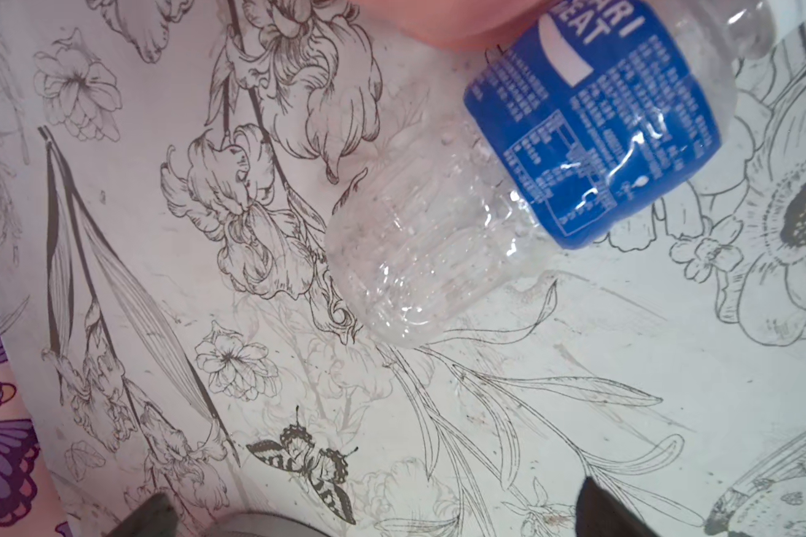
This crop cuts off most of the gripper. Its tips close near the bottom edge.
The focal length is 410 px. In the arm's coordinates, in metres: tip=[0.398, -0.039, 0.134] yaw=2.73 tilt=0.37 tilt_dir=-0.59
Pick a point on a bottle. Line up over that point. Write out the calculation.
Bottle: at (602, 108)
Spot straight below the gripper: (470, 293)
Gap right in the image ≈ 0.037 m
Gap up in the image ≈ 0.080 m
Image right, in the arm's axes = (cos(yaw), sin(yaw)) = (cos(2.73), sin(2.73)) = (-0.916, 0.400)
Image up, in the arm's axes = (-sin(yaw), cos(yaw)) = (-0.400, -0.916)
Move = gap right · image right + gap up · image up = 0.037 · (-0.916, 0.400) + 0.080 · (-0.400, -0.916) = (-0.066, -0.058) m
Goal = tip + move = (0.398, -0.039) + (-0.066, -0.058) = (0.332, -0.097) m
Length of the move = √((-0.066)² + (-0.058)²) = 0.088 m
Lined up before the move (within 0.02 m)? 0.088 ≥ 0.02, so no
